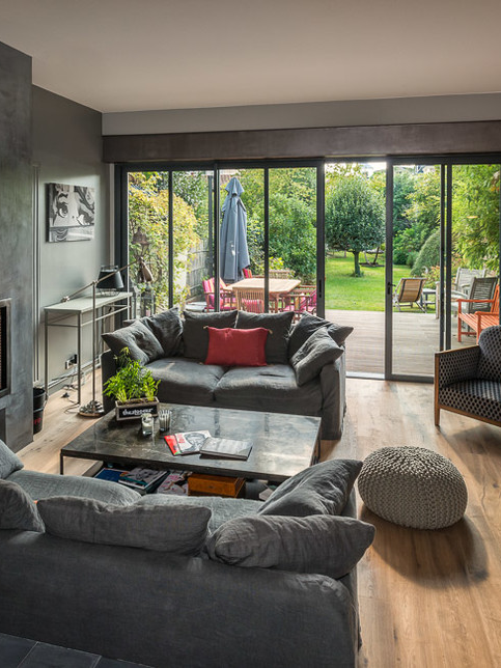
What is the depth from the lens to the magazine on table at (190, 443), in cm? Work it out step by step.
Opposite edges: (165, 442), (211, 437)
Actual size parallel to the image plane ≈ 25.6 cm
Size in the image = √((211 − 165)² + (442 − 437)²) = 46 px
Focal length ≈ 620 px
Depth = focal length × actual size ÷ size in the image = 620 × 25.6 ÷ 46 = 345.0 cm
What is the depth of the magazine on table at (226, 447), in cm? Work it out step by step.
Opposite edges: (201, 446), (251, 452)
Actual size parallel to the image plane ≈ 26.9 cm
Size in the image = √((251 − 201)² + (452 − 446)²) = 50 px
Depth = focal length × actual size ÷ size in the image = 620 × 26.9 ÷ 50 = 333.6 cm
